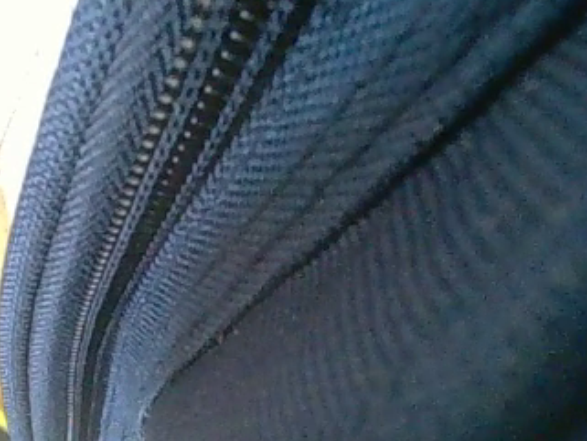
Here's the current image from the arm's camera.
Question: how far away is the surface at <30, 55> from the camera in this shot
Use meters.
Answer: That's 0.681 m.

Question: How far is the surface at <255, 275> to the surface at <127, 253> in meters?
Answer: Approximately 0.015 m.

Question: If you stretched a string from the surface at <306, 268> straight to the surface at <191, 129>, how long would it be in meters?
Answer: roughly 0.018 m

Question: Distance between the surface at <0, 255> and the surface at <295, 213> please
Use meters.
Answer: Around 0.841 m, point to point.

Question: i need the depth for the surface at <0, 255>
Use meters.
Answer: Roughly 0.836 m.

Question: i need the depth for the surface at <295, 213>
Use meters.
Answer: Approximately 0.074 m.

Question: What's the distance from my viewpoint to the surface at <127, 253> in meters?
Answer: Approximately 0.081 m.

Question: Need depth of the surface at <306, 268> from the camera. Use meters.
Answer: About 0.075 m from the camera.

